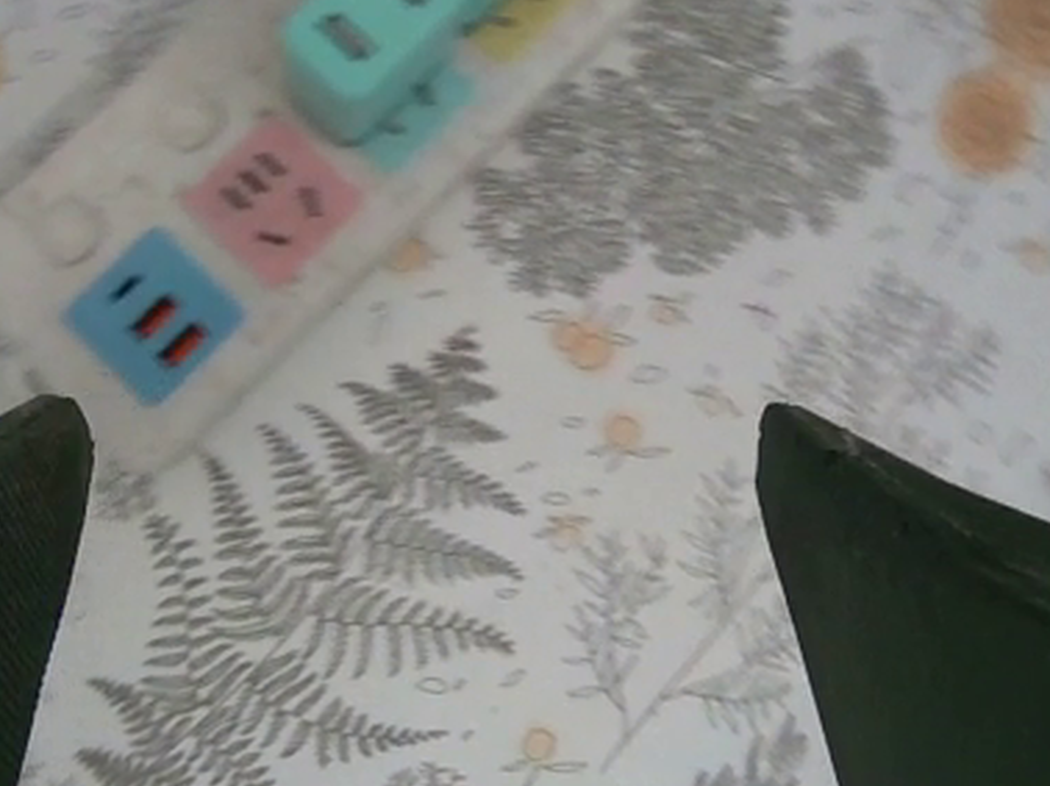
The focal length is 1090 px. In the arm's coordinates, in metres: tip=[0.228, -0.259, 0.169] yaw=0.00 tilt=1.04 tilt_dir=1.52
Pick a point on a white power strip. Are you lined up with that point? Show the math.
White power strip: at (131, 173)
Going straight down, the gripper lands at: (378, 449)
Gap right in the picture: about -0.065 m
Gap up in the picture: about 0.069 m
Picture right, in the arm's axes = (cos(yaw), sin(yaw)) = (cos(0.00), sin(0.00)) = (1.000, 0.000)
Picture up, in the arm's axes = (-sin(yaw), cos(yaw)) = (0.000, 1.000)
Move = gap right * picture right + gap up * picture up = -0.065 * (1.000, 0.000) + 0.069 * (0.000, 1.000) = (-0.065, 0.069) m
Target = tip + move = (0.228, -0.259) + (-0.065, 0.069) = (0.163, -0.190) m
Length of the move = sqrt((-0.065)^2 + 0.069^2) = 0.095 m
Lined up (within 0.02 m)? 0.095 >= 0.02, so no
